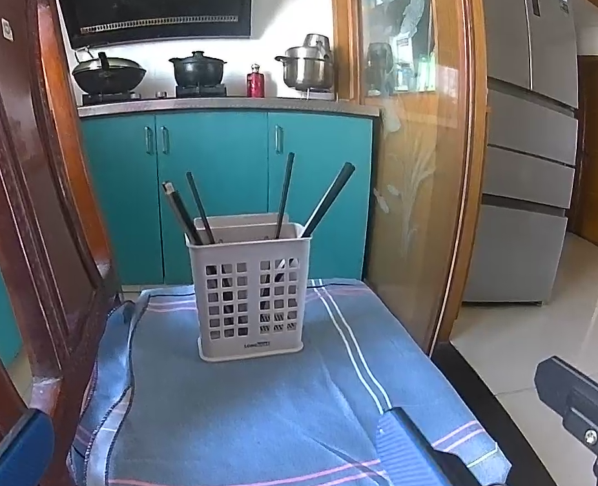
| distance camera to the point at (x=305, y=259) (centimetres) | 46.7 |
| pixel of the blue striped cloth | (x=250, y=441) |
| grey perforated utensil holder (x, y) | (x=250, y=292) |
